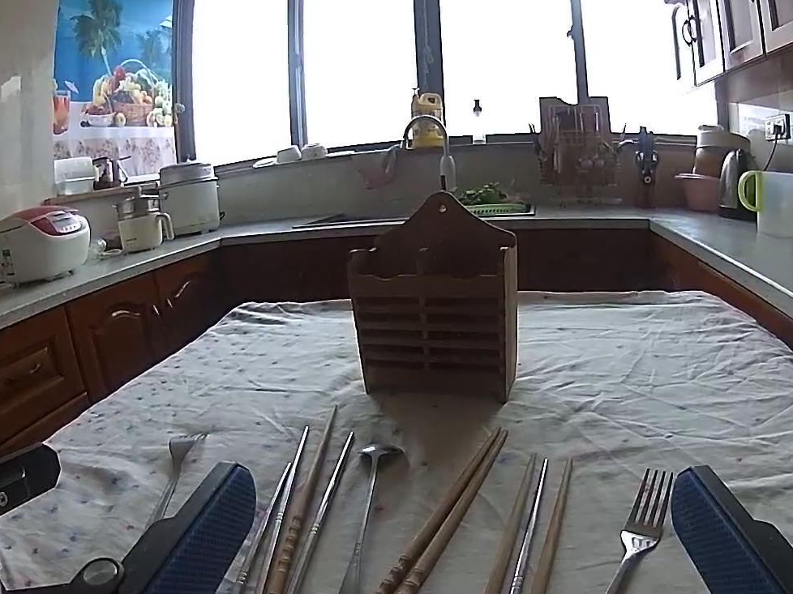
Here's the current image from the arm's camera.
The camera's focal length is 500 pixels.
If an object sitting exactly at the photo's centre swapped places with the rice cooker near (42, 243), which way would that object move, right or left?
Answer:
left
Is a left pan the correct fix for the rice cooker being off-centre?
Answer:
yes
